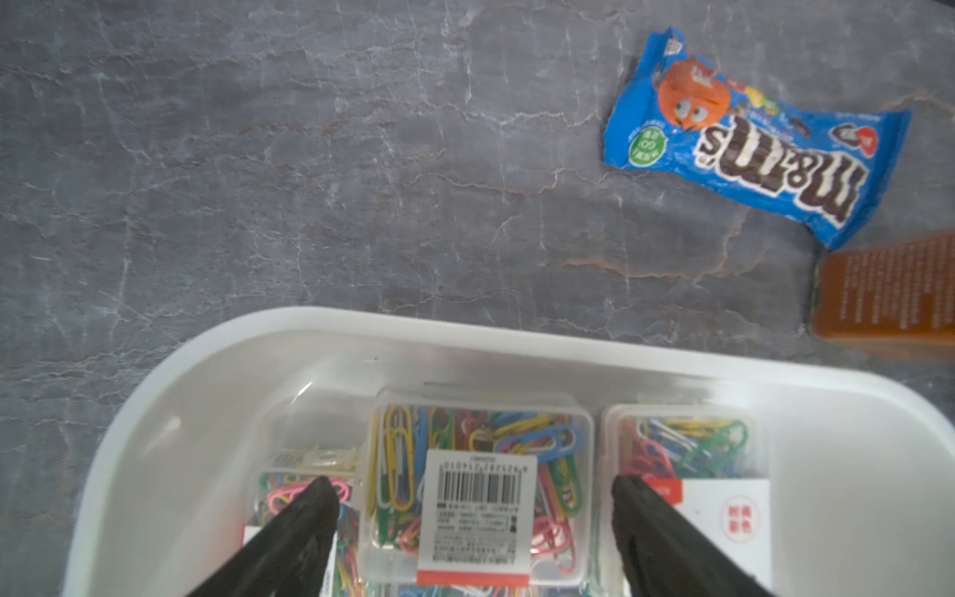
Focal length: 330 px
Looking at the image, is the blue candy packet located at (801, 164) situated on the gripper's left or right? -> right
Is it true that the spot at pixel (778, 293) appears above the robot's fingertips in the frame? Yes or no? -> yes
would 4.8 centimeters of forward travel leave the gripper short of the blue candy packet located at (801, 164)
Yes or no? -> yes
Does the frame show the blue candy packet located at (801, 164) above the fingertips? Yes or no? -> yes
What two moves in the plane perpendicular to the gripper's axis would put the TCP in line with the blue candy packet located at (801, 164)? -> right: 14.3 centimeters / up: 7.3 centimeters
